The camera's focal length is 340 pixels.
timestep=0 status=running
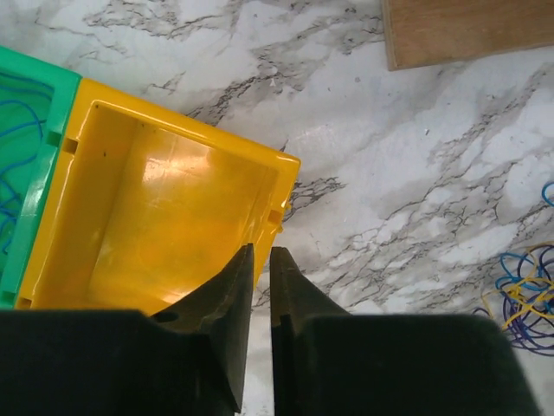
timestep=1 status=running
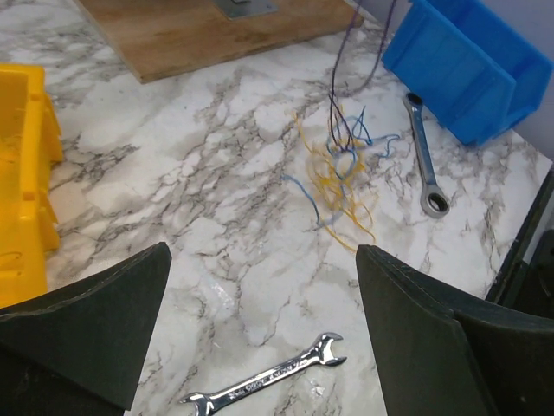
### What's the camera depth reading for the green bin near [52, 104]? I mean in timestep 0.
6.6 inches

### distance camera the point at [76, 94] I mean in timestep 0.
6.6 inches

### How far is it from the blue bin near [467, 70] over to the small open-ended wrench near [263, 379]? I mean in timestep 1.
18.9 inches

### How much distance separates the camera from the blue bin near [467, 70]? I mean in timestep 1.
18.7 inches

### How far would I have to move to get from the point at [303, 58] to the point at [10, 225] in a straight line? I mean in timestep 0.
9.8 inches

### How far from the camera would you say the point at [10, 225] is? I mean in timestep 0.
9.6 inches

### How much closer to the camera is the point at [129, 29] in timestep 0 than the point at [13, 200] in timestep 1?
1.8 inches

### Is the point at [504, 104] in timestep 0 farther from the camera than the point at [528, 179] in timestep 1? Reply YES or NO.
NO

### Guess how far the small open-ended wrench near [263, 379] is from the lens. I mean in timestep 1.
10.7 inches

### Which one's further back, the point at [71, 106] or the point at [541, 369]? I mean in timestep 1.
the point at [71, 106]

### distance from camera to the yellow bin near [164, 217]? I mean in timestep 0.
10.1 inches

